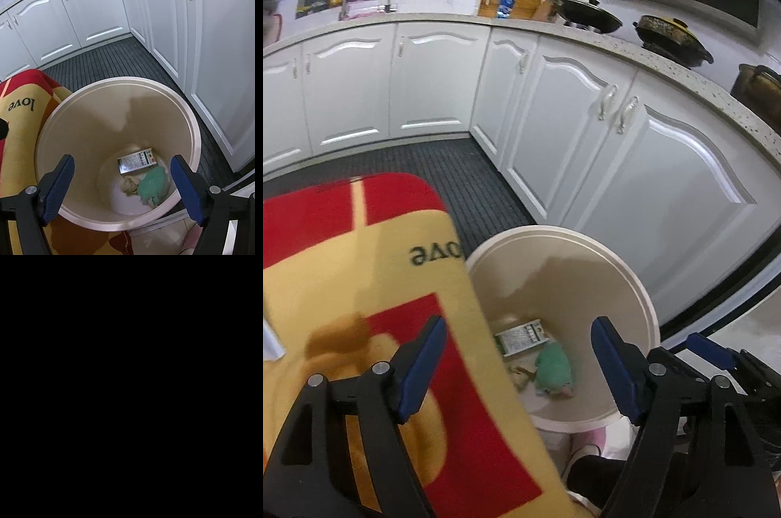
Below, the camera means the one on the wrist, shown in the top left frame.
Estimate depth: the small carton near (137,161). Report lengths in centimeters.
The small carton near (137,161) sits about 43.4 cm away.
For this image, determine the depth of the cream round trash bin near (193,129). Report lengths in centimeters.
Its depth is about 20.9 cm.
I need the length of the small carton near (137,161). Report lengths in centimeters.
That's around 10.2 cm.
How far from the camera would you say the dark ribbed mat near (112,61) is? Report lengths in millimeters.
1169 mm, roughly.
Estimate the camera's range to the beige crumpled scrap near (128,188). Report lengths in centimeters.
Roughly 40.2 cm from the viewpoint.
